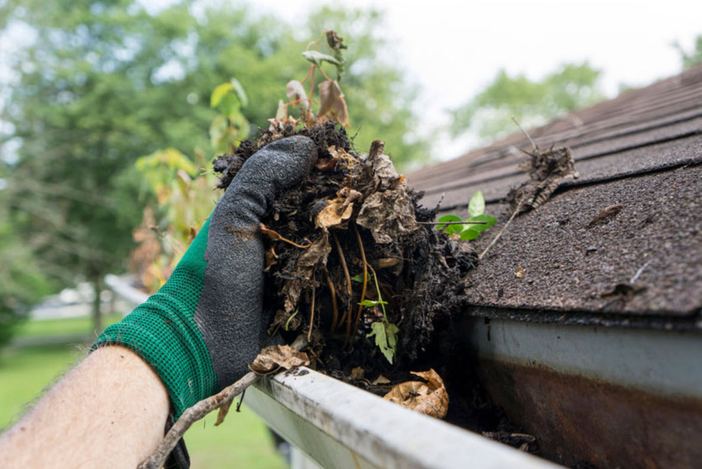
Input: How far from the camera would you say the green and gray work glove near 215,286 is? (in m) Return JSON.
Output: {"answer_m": 0.379}
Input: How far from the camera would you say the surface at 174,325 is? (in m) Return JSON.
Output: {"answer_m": 0.368}
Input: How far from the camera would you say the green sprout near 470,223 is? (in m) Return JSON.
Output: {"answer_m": 0.421}
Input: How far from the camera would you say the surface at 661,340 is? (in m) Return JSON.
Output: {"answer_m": 0.254}
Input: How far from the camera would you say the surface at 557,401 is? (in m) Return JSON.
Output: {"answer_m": 0.314}
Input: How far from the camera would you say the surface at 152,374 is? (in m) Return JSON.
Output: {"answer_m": 0.356}
